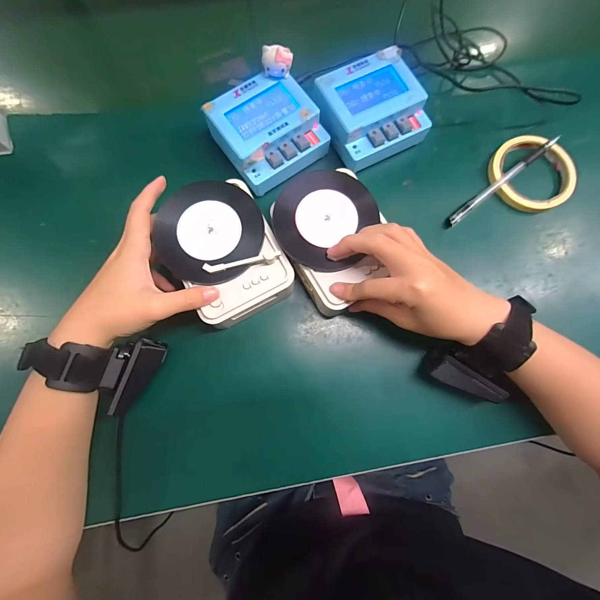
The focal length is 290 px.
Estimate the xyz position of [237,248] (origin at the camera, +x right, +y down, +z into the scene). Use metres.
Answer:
(-0.059, -0.048, 0.276)

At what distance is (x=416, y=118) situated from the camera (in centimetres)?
32.9

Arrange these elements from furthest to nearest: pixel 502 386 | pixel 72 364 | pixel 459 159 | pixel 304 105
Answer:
pixel 459 159 > pixel 304 105 > pixel 502 386 > pixel 72 364

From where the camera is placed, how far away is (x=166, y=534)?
95.1cm

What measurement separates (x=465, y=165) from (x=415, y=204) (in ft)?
0.269

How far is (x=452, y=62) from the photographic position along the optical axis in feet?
1.222

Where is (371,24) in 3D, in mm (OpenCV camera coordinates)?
(97, -376, 402)

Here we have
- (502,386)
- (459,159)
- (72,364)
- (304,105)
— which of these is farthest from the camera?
(459,159)

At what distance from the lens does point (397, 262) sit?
0.765ft

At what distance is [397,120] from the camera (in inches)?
12.71

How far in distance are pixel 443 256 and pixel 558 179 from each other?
6.91 inches

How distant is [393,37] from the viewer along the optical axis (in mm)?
390

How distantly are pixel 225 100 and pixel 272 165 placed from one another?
0.270 ft

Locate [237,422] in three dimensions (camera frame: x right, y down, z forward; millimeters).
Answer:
(-70, 138, 330)

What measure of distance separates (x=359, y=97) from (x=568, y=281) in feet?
1.009

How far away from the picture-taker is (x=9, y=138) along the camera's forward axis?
0.337 metres

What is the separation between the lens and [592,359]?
0.260 metres

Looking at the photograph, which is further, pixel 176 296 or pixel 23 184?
pixel 23 184

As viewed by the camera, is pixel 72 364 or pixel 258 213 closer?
pixel 72 364

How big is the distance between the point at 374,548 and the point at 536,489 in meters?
0.890

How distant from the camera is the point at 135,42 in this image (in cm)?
55.0

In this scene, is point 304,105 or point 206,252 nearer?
point 206,252

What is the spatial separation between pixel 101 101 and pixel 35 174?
66.8cm
